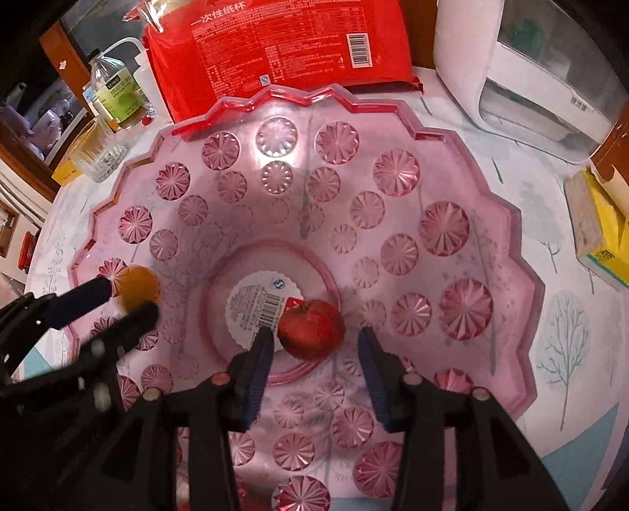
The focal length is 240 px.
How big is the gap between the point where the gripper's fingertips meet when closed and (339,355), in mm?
21

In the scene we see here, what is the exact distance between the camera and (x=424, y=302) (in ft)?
0.378

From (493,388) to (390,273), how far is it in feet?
0.280

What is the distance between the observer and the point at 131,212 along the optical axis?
0.136 metres

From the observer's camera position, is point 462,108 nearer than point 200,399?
No

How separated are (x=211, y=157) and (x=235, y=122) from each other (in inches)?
1.25

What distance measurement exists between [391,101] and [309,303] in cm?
12.9

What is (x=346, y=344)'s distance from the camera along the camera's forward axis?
13.8 cm

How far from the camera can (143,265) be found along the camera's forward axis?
0.472 ft

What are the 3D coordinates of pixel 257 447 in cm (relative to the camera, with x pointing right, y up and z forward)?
(-3.2, -9.8, 10.3)

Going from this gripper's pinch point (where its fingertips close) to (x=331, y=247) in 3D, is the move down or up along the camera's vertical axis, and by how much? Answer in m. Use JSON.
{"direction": "up", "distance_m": 0.052}

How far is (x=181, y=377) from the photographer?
0.128 meters

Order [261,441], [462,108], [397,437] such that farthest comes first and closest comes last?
[462,108] > [261,441] > [397,437]

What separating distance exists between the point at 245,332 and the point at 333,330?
0.062m

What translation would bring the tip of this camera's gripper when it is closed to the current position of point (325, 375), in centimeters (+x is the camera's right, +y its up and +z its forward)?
(0.5, -2.6, 0.3)

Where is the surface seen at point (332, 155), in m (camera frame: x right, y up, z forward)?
(0.011, 0.075, 0.145)

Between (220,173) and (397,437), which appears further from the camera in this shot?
(220,173)

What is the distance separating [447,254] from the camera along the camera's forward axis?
111 mm

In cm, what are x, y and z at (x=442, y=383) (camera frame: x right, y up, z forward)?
(5.8, -5.1, 9.0)

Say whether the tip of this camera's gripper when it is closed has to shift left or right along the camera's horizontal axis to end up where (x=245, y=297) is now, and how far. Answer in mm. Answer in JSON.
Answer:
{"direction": "left", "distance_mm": 47}

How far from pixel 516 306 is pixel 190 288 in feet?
0.648

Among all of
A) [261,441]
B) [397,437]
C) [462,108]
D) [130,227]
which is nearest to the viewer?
[397,437]

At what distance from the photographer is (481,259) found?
0.312 feet

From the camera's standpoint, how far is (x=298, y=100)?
5.10 inches

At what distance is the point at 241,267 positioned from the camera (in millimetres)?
163

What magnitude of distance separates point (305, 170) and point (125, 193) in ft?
0.453

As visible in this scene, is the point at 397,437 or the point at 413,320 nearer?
the point at 397,437
